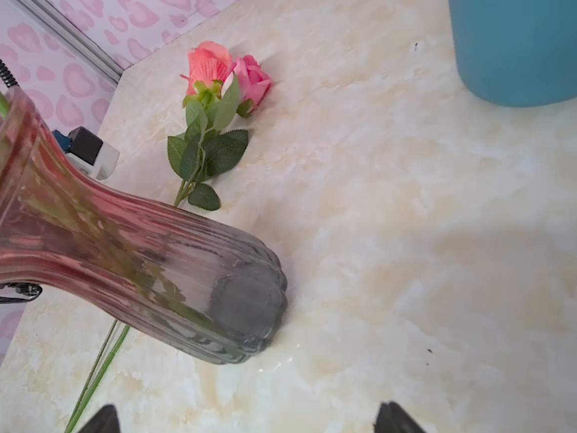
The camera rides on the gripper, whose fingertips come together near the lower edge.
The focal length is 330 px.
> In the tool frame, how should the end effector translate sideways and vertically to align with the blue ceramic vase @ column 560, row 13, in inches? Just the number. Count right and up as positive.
(+6.1, +4.1)
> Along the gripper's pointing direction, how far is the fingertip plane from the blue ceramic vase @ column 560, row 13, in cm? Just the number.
12.5
